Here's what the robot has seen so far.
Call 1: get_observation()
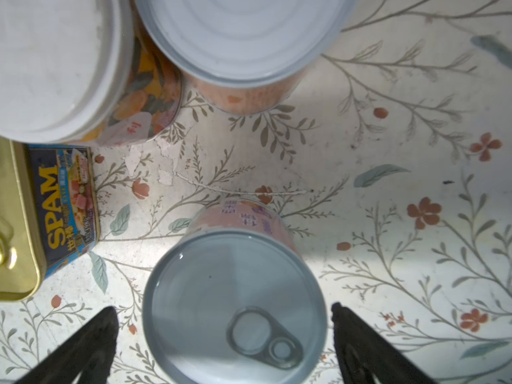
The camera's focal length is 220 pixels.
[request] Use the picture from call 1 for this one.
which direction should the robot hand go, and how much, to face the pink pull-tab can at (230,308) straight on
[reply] 0.002 m right, 0.018 m up
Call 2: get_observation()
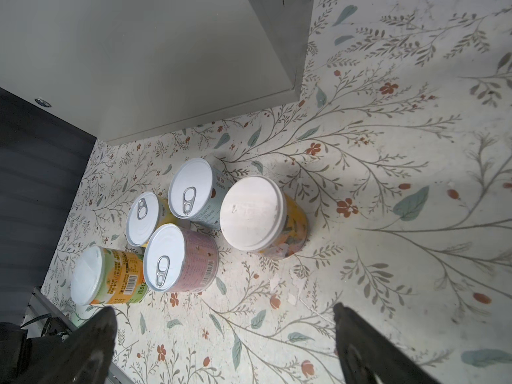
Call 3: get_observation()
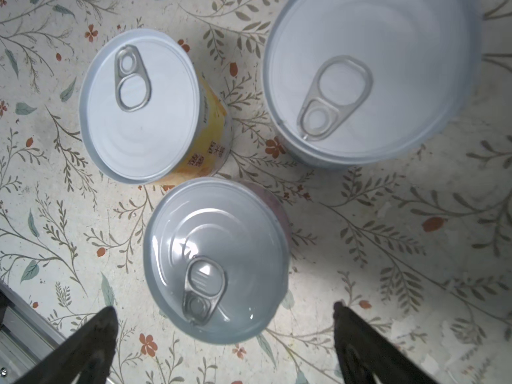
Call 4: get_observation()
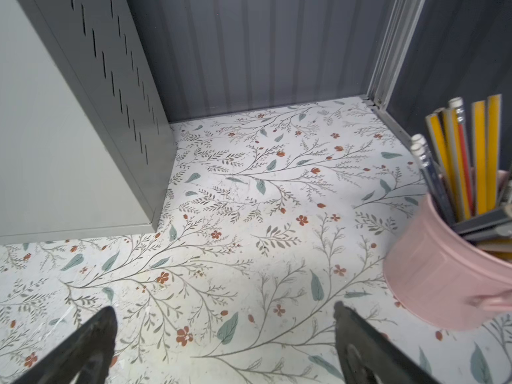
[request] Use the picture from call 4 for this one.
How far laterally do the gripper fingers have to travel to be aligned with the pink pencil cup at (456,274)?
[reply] 0.181 m right
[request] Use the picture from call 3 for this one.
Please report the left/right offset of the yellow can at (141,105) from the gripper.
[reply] 0.043 m left
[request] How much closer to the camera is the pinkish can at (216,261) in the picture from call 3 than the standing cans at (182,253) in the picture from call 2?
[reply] 0.140 m
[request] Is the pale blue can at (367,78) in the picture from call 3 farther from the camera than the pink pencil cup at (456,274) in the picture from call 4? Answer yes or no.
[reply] no
